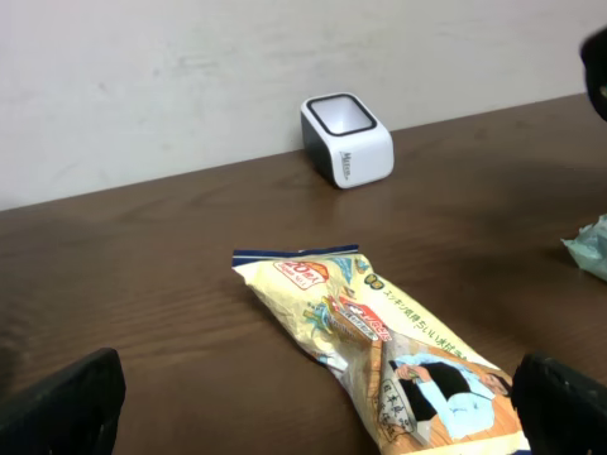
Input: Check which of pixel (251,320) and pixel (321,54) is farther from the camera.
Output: pixel (321,54)
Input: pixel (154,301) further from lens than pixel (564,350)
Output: Yes
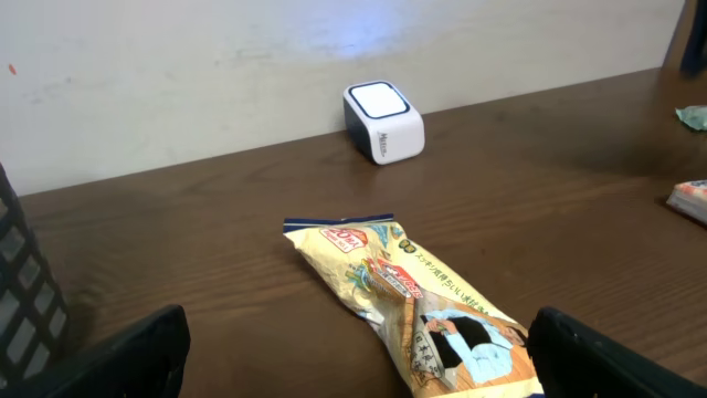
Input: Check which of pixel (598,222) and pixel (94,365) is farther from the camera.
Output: pixel (598,222)
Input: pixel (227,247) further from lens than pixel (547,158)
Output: No
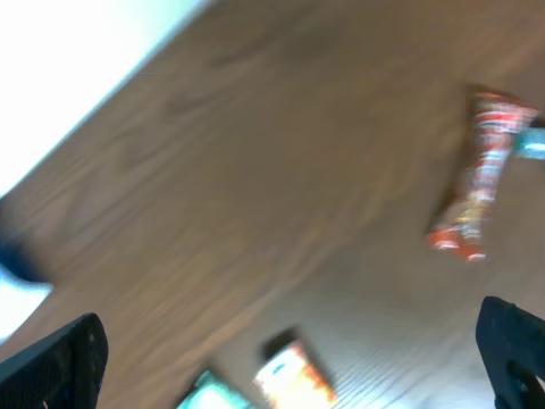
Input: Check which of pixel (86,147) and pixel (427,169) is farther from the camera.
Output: pixel (86,147)
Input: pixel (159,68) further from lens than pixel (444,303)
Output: Yes
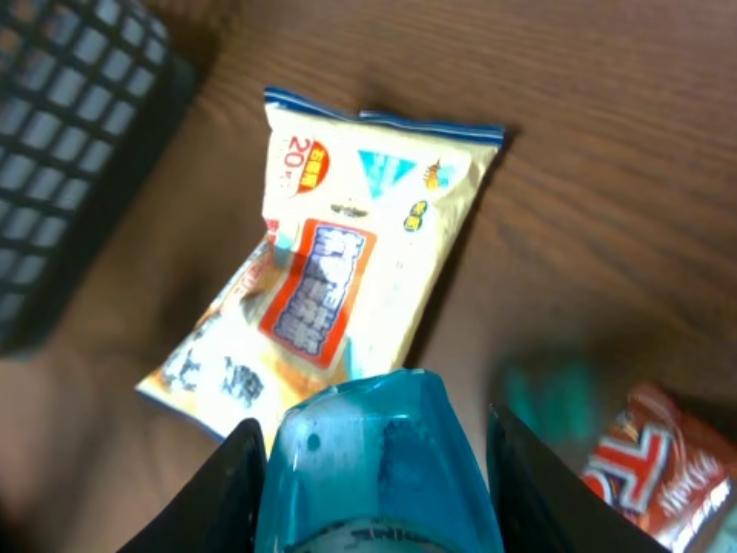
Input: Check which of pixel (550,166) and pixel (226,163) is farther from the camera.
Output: pixel (226,163)
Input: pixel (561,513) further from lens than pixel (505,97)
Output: No
